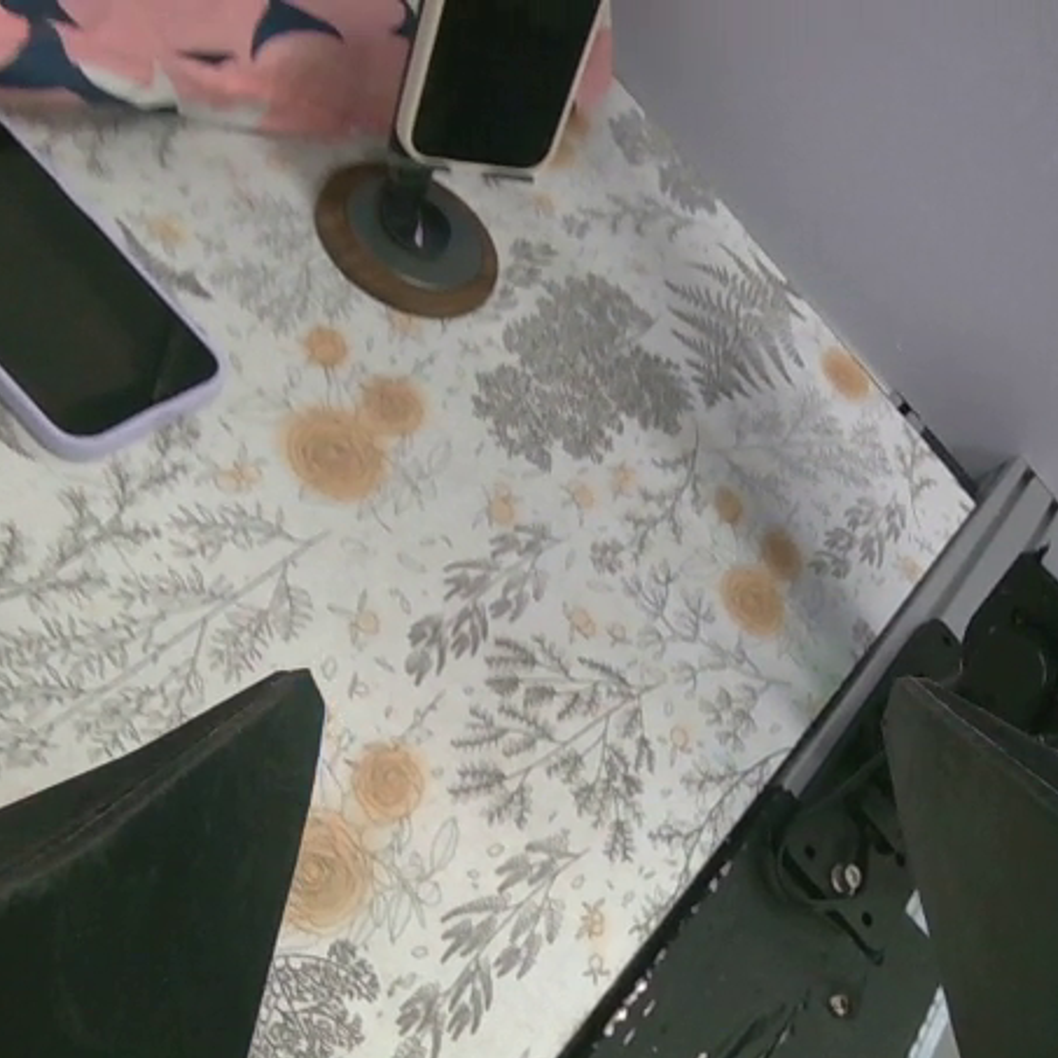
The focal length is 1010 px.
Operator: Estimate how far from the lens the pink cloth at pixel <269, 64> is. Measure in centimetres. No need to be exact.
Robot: 45 centimetres.
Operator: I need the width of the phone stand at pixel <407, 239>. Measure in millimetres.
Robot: 93 millimetres.
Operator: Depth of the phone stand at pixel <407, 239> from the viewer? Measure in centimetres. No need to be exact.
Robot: 49 centimetres.
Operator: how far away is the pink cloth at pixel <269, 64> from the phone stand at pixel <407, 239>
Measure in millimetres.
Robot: 94 millimetres.
